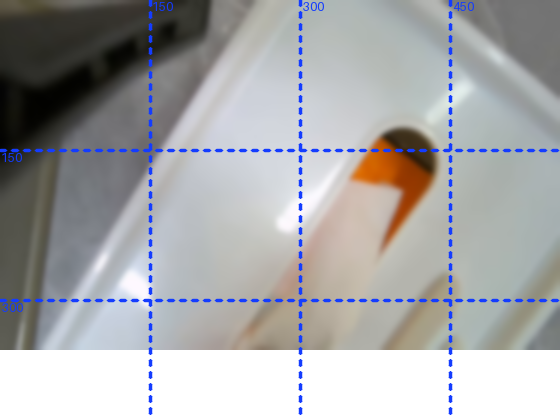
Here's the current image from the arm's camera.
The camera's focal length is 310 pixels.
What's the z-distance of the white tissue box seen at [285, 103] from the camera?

I'd estimate 10.3 centimetres.

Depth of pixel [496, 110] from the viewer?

11.3 centimetres, roughly.

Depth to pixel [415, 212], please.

Maybe 11.6 centimetres.

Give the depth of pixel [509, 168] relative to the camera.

11.6 centimetres.

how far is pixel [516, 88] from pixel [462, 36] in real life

Around 2.5 centimetres, point to point.

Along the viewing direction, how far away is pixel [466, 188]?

Looks like 11.7 centimetres.

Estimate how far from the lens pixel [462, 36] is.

Depth: 10.2 centimetres.

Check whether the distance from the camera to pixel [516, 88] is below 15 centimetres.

Yes

